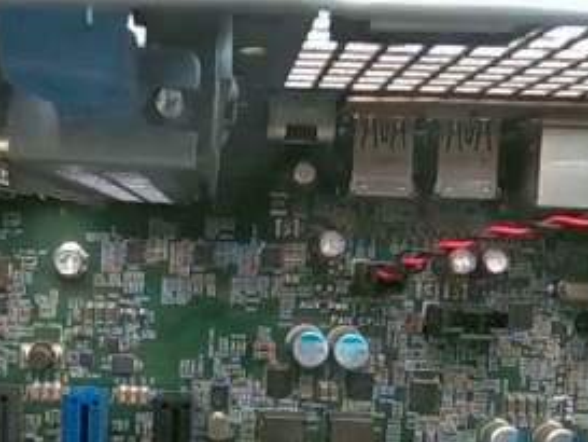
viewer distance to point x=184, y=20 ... 0.09 meters
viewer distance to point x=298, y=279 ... 0.20 meters
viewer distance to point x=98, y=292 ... 0.19 meters
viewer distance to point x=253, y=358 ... 0.20 meters
